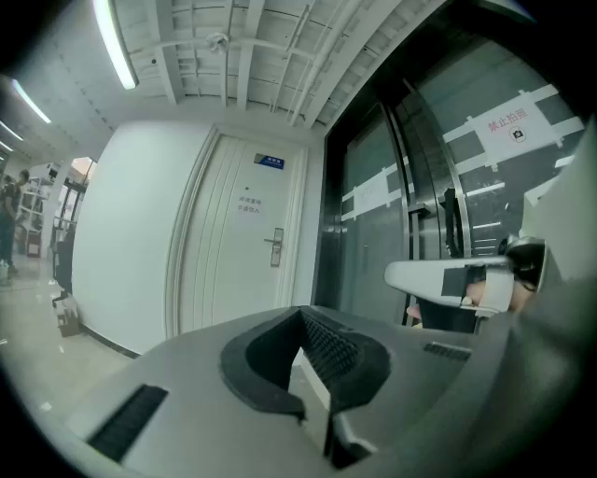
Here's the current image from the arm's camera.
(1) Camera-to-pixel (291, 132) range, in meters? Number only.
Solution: 1.347
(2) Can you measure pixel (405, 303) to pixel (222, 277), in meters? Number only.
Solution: 1.222
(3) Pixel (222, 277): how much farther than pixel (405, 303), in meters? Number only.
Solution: 0.577
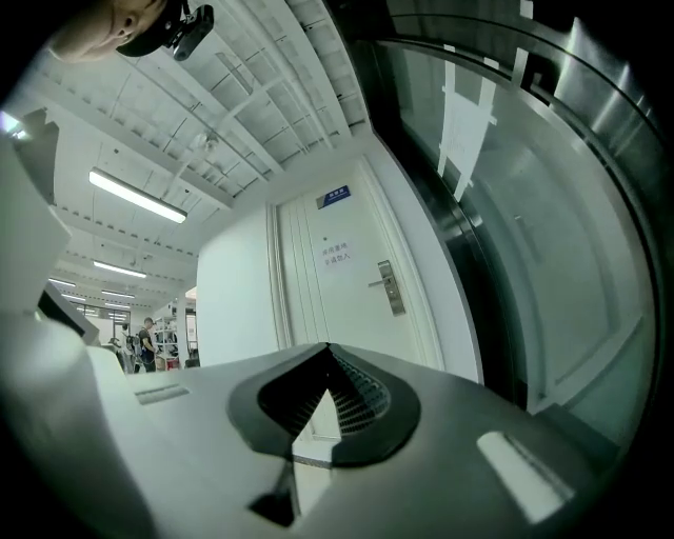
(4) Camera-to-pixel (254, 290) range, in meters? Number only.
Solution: 1.331
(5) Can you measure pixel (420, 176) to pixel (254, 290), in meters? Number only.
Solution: 1.571
